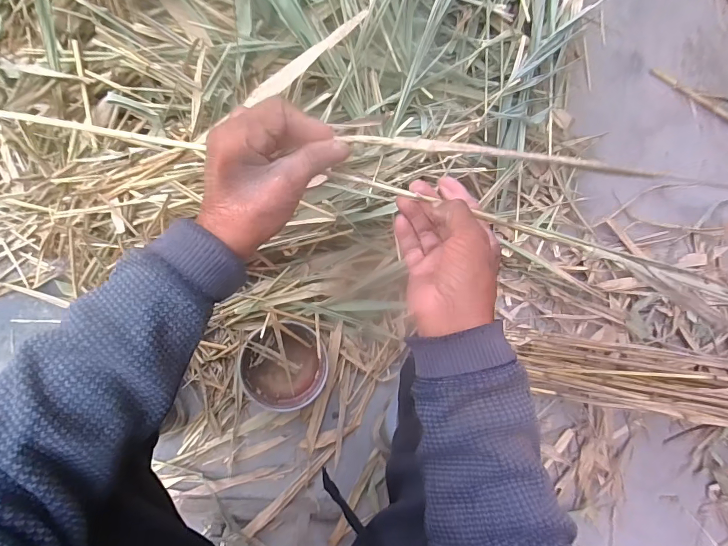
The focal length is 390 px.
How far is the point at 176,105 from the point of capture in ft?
1.981

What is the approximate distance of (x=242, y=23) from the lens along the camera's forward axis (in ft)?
1.975

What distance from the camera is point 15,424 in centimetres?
21.1

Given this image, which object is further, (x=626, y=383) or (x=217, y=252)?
(x=626, y=383)

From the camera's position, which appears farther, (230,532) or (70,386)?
(230,532)

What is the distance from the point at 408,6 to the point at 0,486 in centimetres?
74.6

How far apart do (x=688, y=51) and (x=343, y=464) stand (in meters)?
1.307

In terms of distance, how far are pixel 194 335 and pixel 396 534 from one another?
287 mm

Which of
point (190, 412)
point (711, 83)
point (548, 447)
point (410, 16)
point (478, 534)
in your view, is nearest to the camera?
point (478, 534)

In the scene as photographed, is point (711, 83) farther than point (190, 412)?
Yes

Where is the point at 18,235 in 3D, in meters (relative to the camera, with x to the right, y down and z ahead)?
(-0.622, -0.066, 0.690)

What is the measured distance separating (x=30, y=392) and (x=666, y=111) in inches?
51.34

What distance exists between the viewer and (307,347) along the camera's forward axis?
2.538ft

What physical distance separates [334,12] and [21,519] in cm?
69.1

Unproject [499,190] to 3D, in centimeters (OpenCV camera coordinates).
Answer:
(26.8, -16.4, 79.1)

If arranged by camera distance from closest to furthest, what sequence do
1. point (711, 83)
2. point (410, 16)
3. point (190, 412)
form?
point (410, 16) < point (190, 412) < point (711, 83)

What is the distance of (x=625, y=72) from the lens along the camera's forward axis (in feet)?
3.240

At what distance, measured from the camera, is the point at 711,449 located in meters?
0.878

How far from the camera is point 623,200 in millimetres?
905

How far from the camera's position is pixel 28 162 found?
708 millimetres

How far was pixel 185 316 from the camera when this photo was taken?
10.49 inches

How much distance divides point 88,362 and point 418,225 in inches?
10.94

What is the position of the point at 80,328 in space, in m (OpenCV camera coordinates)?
(-0.175, 0.034, 0.236)
